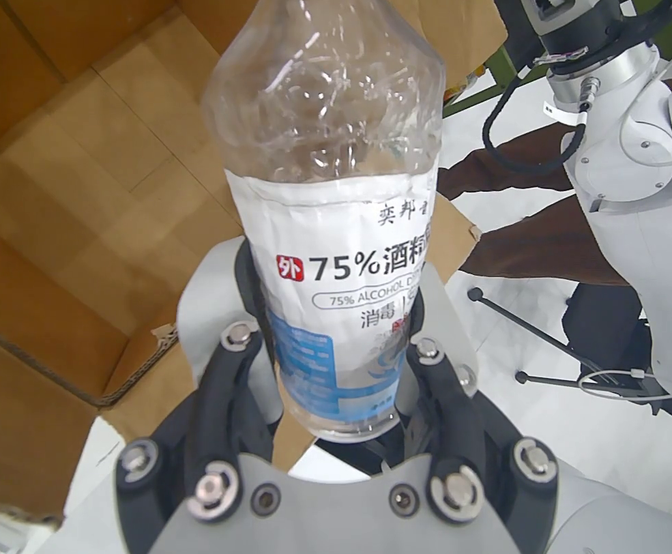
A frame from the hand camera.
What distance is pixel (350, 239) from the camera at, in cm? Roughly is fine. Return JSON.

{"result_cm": 8}

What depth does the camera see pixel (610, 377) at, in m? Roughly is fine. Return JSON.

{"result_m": 1.13}

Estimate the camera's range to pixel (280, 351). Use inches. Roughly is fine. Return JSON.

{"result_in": 5}

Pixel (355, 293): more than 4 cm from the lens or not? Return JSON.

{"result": true}

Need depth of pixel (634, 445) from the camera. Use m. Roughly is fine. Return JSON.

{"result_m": 1.98}

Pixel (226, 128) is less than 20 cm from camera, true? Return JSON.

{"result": true}

